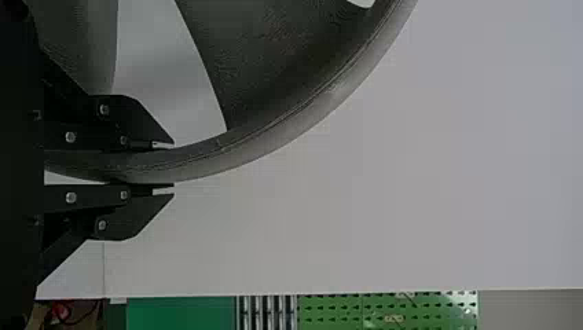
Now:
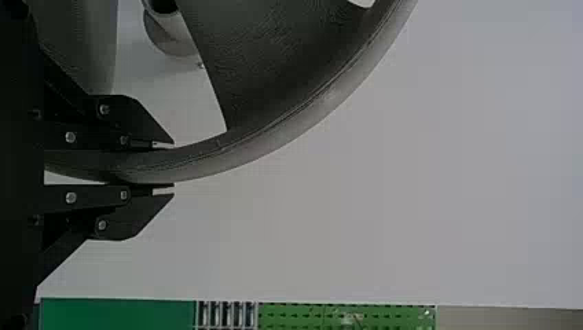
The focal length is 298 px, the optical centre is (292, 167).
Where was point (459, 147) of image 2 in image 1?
[516, 132]
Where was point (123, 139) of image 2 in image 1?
on the gripper
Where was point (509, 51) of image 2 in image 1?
[560, 34]
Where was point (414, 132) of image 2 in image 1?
[470, 120]
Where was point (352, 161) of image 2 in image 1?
[412, 152]
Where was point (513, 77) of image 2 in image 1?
[566, 59]
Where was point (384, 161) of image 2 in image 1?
[443, 150]
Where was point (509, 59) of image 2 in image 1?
[561, 42]
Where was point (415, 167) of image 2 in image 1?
[474, 153]
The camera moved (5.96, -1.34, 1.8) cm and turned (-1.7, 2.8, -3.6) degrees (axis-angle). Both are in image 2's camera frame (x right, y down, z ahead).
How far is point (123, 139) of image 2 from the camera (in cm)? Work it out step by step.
In image 1: it moves with the camera, so can't triangulate
Estimated depth ≈ 12.2 cm
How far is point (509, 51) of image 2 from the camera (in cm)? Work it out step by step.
In image 1: (560, 34)
Lens distortion: small
Without the rotation = (560, 34) rotated by (1.7, -2.8, 3.6) degrees = (546, 45)
Parallax in x = 546 - 509 = 37 px
Pixels from centre = 546 - 292 = 254 px
Depth = (focal length × move right - pixels from centre × move ahead) / parallax = (298 × 5.96 - 254 × 1.8) / 37 = (1776.08 - 457.2) / 37 = 1318.88 / 37 = 35.6 cm
